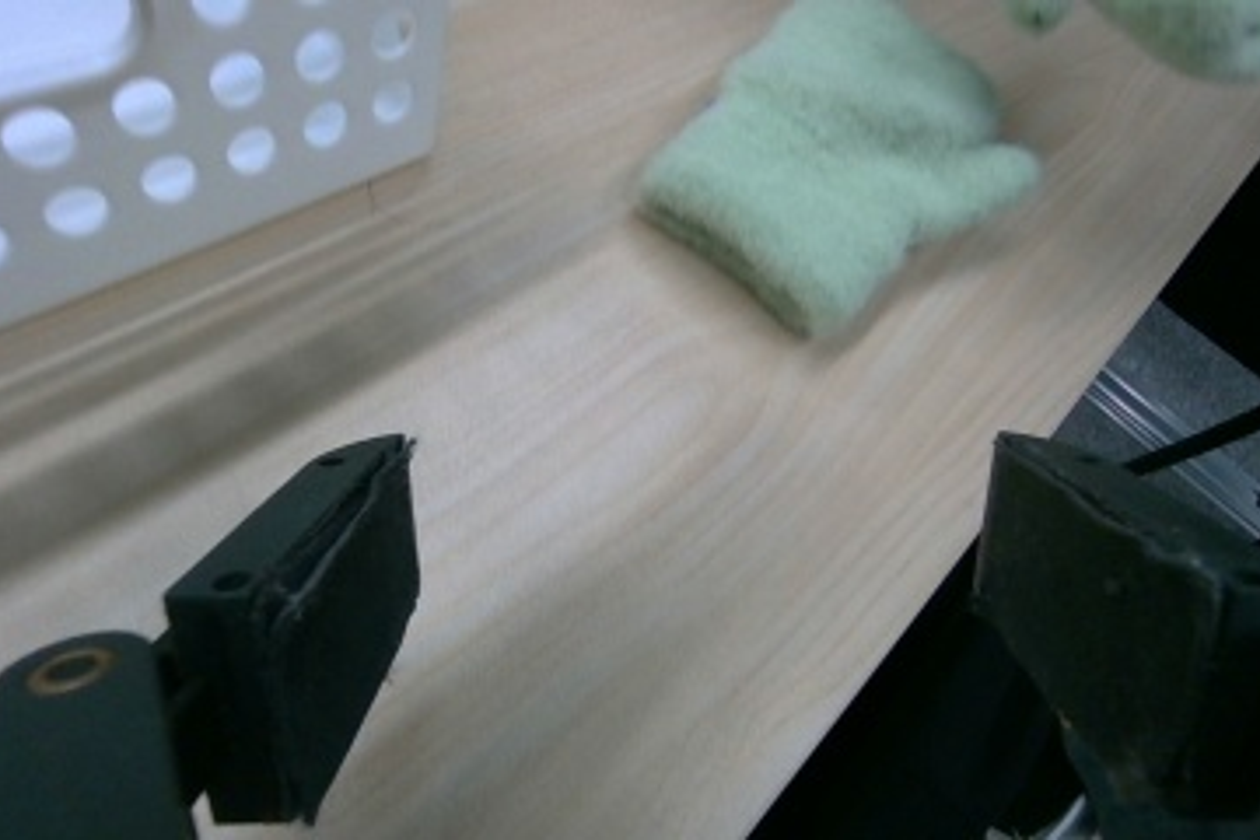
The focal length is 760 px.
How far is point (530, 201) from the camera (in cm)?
18.0
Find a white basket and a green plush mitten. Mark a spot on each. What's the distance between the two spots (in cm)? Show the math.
White basket: pixel (131, 148), depth ≈ 12.1 cm
Green plush mitten: pixel (838, 162), depth ≈ 18.9 cm
Difference across the image ≈ 13.2 cm
Depth difference = 18.9 - 12.1 = 6.8 cm
Total distance = sqrt(difference across the image^2 + depth difference^2) = sqrt(13.2^2 + 6.8^2) = 14.8 cm
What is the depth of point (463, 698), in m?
0.12
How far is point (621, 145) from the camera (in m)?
0.20
